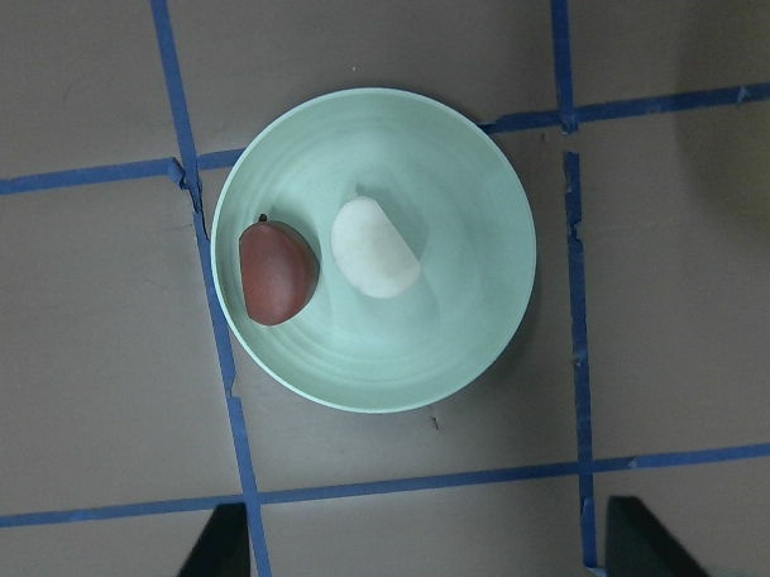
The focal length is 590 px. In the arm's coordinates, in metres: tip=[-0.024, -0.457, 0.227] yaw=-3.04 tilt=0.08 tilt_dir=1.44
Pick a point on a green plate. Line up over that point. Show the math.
Green plate: at (355, 353)
Going straight down, the gripper lands at: (404, 324)
Gap right in the image ≈ -0.033 m
Gap up in the image ≈ -0.020 m
Image right, in the arm's axes = (cos(yaw), sin(yaw)) = (cos(-3.04), sin(-3.04)) = (-0.995, -0.101)
Image up, in the arm's axes = (-sin(yaw), cos(yaw)) = (0.101, -0.995)
Move = gap right × image right + gap up × image up = -0.033 × (-0.995, -0.101) + (-0.020) × (0.101, -0.995) = (0.031, 0.023) m
Target = tip + move = (-0.024, -0.457) + (0.031, 0.023) = (0.007, -0.434) m
Length of the move = √(0.031² + 0.023²) = 0.039 m
Lined up before the move (within 0.02 m)? 0.039 ≥ 0.02, so no
